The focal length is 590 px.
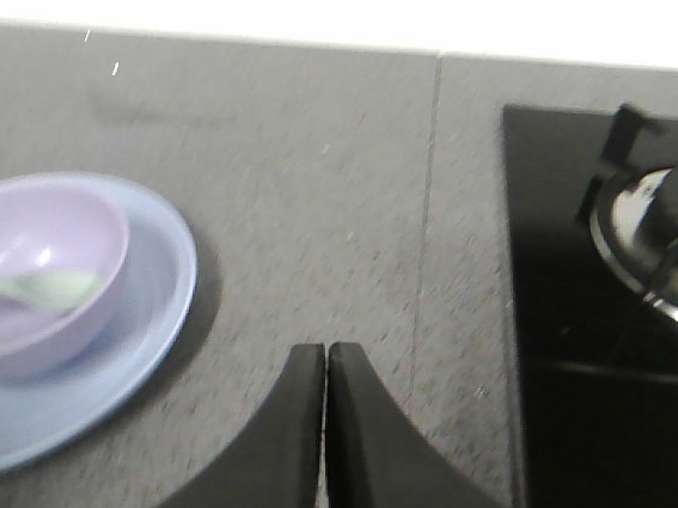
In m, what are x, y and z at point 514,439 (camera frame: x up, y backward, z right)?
(-0.100, -0.324, 0.094)

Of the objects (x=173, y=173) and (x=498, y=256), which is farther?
(x=173, y=173)

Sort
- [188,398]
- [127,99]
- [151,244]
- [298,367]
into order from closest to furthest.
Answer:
[298,367] → [188,398] → [151,244] → [127,99]

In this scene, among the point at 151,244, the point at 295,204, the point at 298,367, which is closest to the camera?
the point at 298,367

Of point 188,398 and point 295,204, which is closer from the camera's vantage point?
point 188,398

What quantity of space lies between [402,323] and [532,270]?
0.103 metres

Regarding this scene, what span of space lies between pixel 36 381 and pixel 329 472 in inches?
11.25

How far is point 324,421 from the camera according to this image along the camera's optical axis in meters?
0.103

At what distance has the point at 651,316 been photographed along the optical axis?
14.95 inches

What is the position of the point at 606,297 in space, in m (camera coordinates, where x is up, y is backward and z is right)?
(-0.028, -0.392, 0.175)

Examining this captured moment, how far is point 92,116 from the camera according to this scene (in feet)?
1.856

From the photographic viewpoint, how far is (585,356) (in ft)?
1.173

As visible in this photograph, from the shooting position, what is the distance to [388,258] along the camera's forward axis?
1.388 feet

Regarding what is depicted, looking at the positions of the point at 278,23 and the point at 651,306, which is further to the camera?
the point at 278,23

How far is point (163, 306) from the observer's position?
373 mm

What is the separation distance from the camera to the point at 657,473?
30.5cm

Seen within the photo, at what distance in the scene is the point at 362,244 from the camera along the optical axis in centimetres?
43.3

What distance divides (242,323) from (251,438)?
0.303 m

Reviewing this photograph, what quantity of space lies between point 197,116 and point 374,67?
0.199 metres

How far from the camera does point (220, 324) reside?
0.379 meters

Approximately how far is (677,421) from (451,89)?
379mm

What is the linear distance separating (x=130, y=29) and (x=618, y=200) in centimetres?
56.4

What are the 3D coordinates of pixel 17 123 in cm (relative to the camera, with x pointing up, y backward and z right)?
(12.5, -55.8, -30.7)
